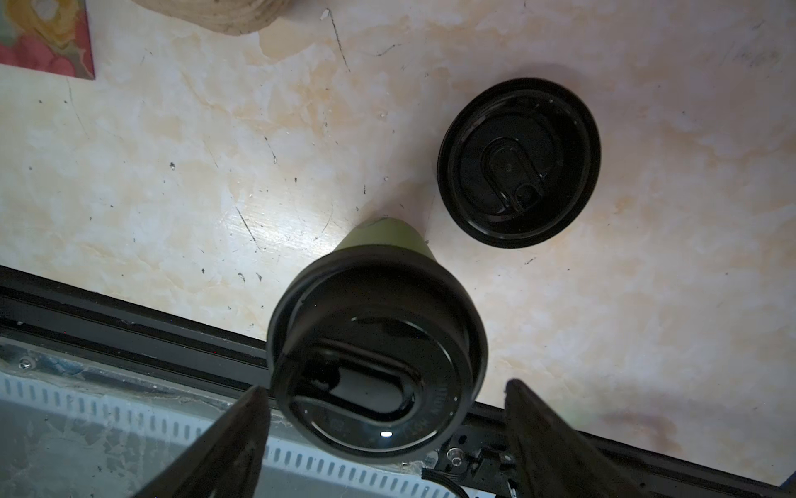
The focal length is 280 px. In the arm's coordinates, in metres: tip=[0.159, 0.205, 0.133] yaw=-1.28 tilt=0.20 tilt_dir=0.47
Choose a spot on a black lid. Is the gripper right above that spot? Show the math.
Black lid: at (374, 366)
Spot straight below the gripper: (390, 386)
Gap right in the picture ≈ -0.005 m
Gap up in the picture ≈ 0.008 m
Picture right, in the arm's axes = (cos(yaw), sin(yaw)) = (cos(-1.28), sin(-1.28)) = (0.287, -0.958)
Picture up, in the arm's axes = (-sin(yaw), cos(yaw)) = (0.958, 0.287)
Move = gap right · picture right + gap up · picture up = -0.005 · (0.287, -0.958) + 0.008 · (0.958, 0.287) = (0.006, 0.007) m
Target = tip + move = (0.159, 0.205) + (0.006, 0.007) = (0.165, 0.212) m
Distance to move = √(0.006² + 0.007²) = 0.009 m
Lined up (within 0.02 m)? 0.009 < 0.02, so yes
